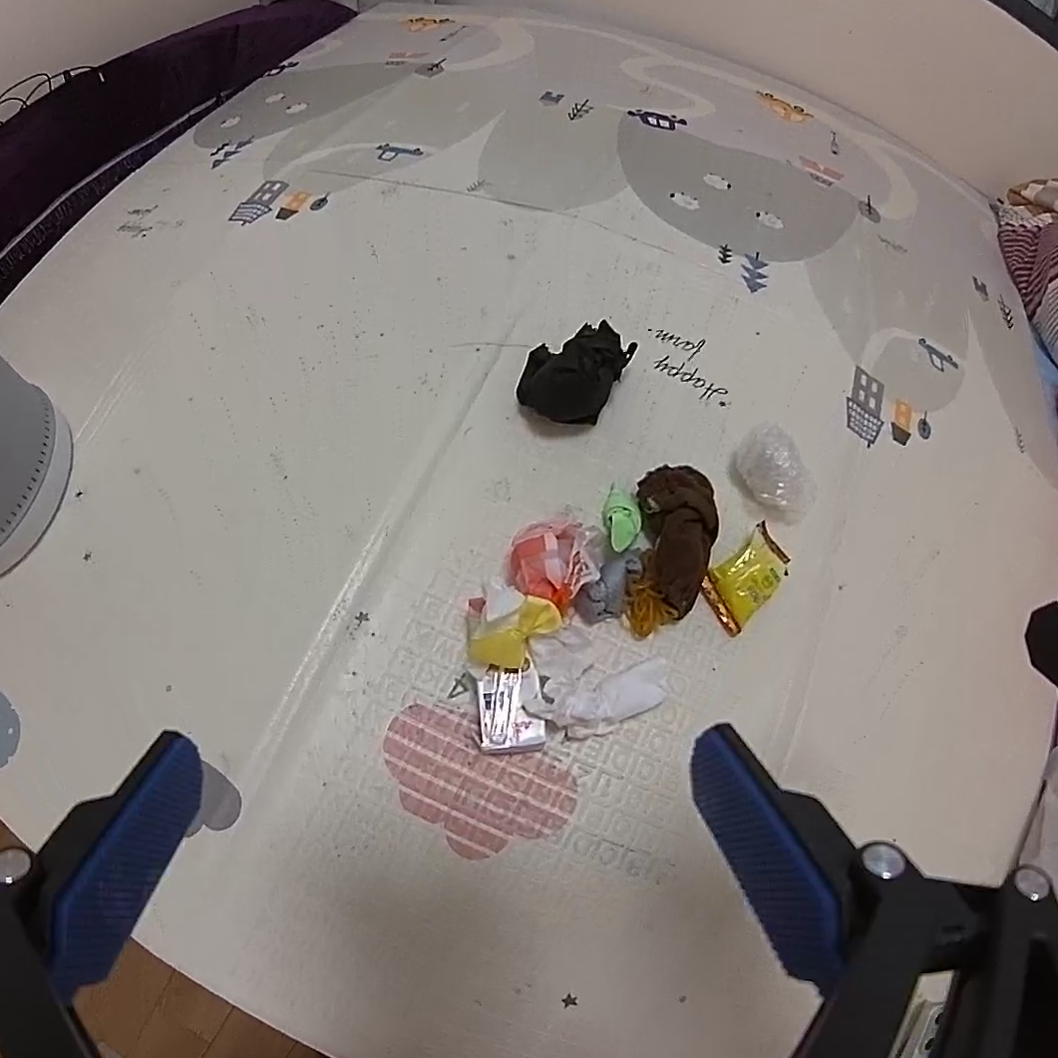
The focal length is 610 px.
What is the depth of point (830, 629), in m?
0.479
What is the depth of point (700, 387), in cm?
56.8
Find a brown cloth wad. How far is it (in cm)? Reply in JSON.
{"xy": [681, 536], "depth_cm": 45.5}
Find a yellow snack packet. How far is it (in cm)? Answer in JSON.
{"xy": [748, 582], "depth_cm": 47.5}
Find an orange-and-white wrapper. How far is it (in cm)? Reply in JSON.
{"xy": [545, 556], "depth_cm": 44.8}
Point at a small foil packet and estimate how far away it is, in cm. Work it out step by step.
Location: (510, 716)
Edge pixels: (509, 670), (513, 753)
Size in the image = √((513 − 509)² + (753 − 670)²) = 83 px
Actual size ≈ 6.2 cm
Distance = focal length × actual size ÷ size in the image = 610 × 6.2 ÷ 83 = 45.6 cm
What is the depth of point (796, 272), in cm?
62.4
